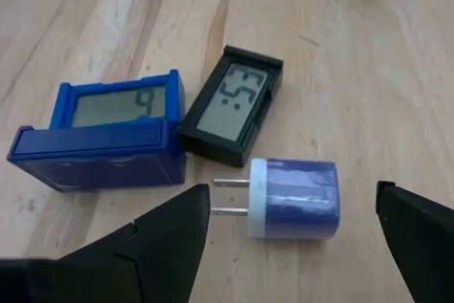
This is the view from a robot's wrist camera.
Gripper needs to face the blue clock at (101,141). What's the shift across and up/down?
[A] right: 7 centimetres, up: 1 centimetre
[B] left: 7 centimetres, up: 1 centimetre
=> B
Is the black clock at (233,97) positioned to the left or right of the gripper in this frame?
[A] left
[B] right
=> A
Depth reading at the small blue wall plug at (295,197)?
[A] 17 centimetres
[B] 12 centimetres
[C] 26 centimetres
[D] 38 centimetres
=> B
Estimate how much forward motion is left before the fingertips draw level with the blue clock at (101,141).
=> 2 centimetres
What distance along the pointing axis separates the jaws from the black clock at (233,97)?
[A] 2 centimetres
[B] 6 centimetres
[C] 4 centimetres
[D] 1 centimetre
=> B
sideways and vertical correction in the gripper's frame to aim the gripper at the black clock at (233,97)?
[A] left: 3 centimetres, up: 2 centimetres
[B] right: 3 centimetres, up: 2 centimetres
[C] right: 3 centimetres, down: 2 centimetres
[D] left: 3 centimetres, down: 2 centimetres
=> A
